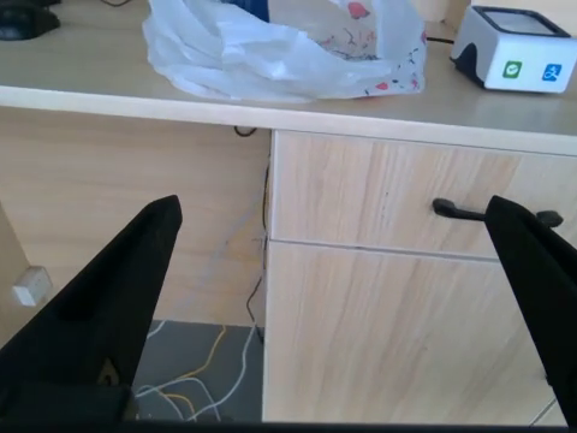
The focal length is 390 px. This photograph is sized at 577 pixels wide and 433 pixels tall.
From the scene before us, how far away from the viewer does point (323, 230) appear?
0.42 metres

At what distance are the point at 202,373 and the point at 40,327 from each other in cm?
115.7

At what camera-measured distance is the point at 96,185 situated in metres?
0.98

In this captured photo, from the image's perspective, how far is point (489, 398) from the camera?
1.966ft

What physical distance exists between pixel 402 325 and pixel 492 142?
0.878ft

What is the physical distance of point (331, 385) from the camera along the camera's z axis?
598mm

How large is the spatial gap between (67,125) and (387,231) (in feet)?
2.58

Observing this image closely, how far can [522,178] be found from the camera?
1.210ft

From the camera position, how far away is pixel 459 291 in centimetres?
46.8

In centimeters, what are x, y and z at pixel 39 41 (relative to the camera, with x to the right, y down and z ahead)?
(-28.5, -20.0, 46.8)

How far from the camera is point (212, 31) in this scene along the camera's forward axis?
1.089 feet

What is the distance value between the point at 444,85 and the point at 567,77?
135 mm

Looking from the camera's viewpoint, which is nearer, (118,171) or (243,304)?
(118,171)

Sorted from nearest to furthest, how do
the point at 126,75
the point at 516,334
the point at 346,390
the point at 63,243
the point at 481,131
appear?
the point at 481,131, the point at 126,75, the point at 516,334, the point at 346,390, the point at 63,243

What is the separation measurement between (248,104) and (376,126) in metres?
0.11

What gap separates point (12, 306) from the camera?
1125mm

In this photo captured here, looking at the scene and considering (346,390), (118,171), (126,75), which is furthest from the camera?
(118,171)

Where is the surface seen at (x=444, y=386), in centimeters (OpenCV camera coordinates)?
(23.8, 26.1, 58.5)

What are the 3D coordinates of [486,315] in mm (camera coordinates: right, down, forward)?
(254, 128, 491)

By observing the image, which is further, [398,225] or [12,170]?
[12,170]

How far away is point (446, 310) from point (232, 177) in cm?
58.9

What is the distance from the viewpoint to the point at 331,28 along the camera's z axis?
51.6 cm

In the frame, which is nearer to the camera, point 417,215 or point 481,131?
point 481,131
